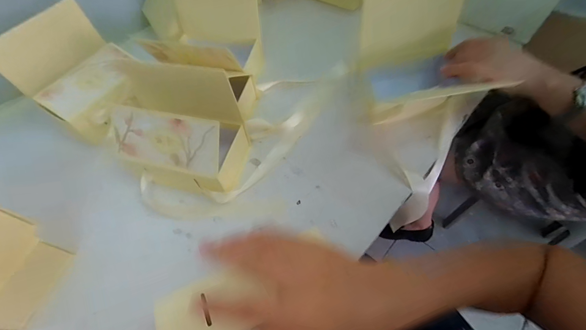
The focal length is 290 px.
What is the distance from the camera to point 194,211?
417mm

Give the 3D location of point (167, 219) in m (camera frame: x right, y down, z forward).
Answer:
(-0.182, 0.079, 0.414)

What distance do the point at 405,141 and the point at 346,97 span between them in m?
0.134

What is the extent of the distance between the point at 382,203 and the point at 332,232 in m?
0.082

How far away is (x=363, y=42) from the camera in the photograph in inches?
18.72

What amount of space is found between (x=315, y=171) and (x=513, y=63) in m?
0.389

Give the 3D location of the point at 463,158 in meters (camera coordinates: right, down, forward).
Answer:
(0.413, -0.016, 0.692)

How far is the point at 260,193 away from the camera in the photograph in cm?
42.8

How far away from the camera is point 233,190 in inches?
16.92

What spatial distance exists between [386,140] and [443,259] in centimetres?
20.3

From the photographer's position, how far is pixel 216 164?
370mm

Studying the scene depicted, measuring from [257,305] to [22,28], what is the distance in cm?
54.9

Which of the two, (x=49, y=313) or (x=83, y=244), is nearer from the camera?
(x=49, y=313)

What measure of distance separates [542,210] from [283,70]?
0.657 m

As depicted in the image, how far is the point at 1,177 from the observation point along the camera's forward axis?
0.460 meters

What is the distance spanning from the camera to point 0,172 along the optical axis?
18.12 inches

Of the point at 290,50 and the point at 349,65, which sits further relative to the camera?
the point at 290,50

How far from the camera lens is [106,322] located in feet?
1.134

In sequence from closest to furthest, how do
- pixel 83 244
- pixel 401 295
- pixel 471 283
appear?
pixel 471 283
pixel 401 295
pixel 83 244

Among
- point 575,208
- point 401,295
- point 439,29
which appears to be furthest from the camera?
point 575,208

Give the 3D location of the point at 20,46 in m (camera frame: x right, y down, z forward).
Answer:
(-0.416, -0.181, 0.437)

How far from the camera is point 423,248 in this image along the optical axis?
1.110 meters
